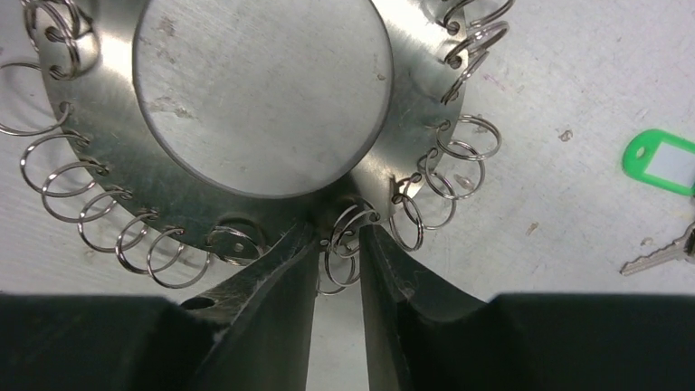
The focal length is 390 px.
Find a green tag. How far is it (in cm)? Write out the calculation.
Position in the image: (665, 161)
Edge pixels: (658, 186), (677, 136)
Span in the image = sqrt((677 - 658)**2 + (186 - 136)**2) = 53 px
Physical span ~ 2.2 cm
Distance from the camera = focal length * physical span / span in the image = 390 * 2.2 / 53 = 16.2 cm
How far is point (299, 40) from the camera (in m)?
0.131
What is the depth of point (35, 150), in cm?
13.4
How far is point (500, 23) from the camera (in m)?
0.137
